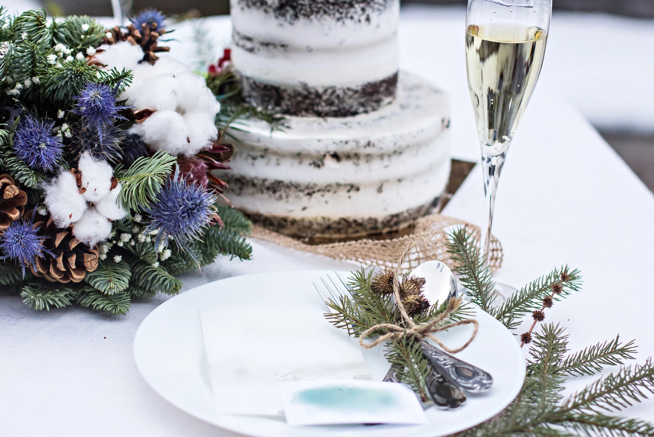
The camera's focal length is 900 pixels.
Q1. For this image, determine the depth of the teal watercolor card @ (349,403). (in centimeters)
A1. I'd say 58 cm.

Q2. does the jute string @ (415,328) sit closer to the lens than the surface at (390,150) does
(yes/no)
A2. Yes.

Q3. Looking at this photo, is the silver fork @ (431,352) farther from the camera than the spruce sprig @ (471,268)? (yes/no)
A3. No.

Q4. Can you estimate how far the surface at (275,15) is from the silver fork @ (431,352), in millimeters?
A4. Estimated: 380 mm.

